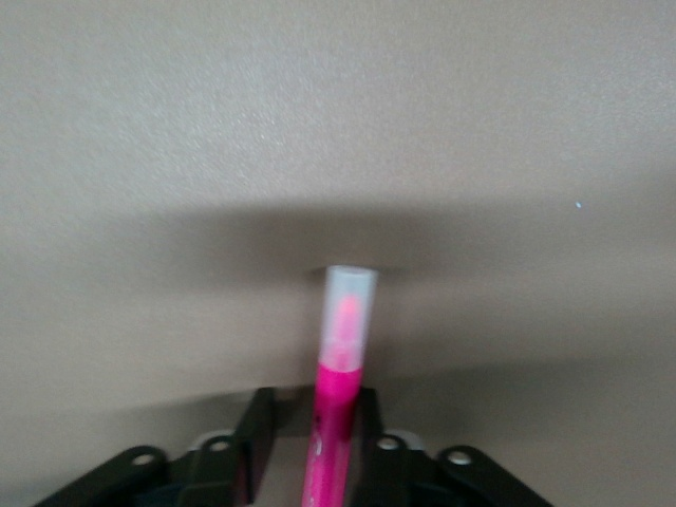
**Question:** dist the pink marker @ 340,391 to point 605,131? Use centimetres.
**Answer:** I get 13.2 centimetres.

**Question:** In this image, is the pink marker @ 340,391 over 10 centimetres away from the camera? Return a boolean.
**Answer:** True

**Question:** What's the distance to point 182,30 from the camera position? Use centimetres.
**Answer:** Estimated at 13.0 centimetres.

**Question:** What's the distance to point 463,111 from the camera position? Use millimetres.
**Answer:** Close to 141 millimetres.

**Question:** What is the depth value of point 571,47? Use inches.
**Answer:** It's about 5.5 inches away.

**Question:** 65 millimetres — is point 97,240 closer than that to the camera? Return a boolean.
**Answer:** False

